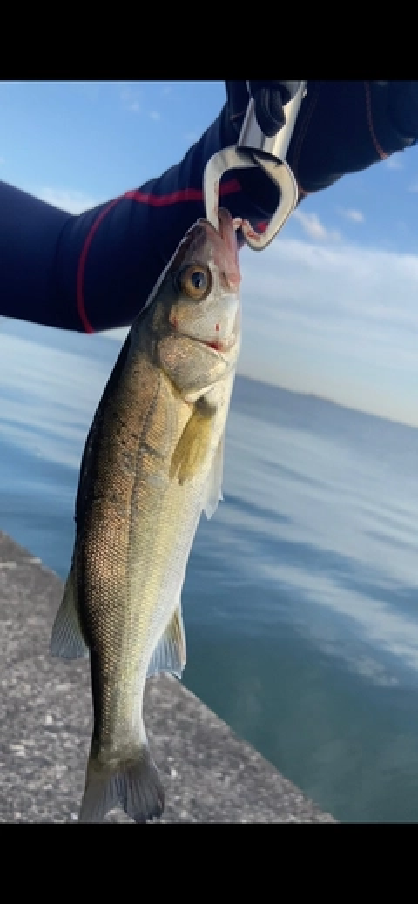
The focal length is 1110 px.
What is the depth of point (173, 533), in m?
0.641
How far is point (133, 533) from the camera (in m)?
0.638
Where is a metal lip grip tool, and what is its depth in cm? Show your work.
Pixel: (262, 159)
Endpoints: (248, 244), (284, 82)
Span in the image = √((284 − 248)² + (244 − 82)²) = 166 px
Actual span ≈ 9.5 cm
Depth = focal length × actual span ÷ span in the image = 1110 × 9.5 ÷ 166 = 63.5 cm
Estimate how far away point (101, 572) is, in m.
0.637
